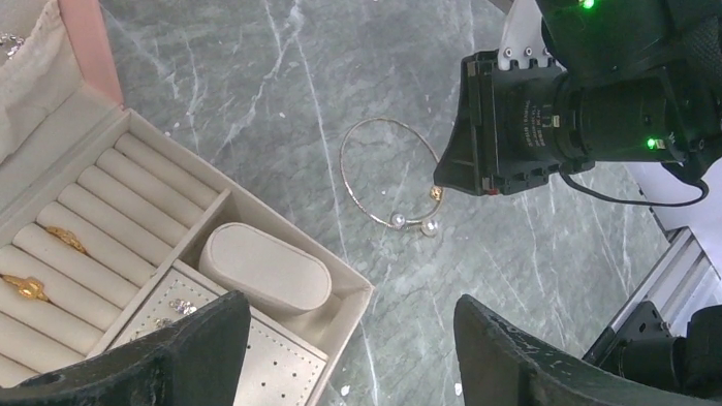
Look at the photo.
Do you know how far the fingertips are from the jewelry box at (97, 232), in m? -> 0.150 m.
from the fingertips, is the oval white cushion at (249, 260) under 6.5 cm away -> No.
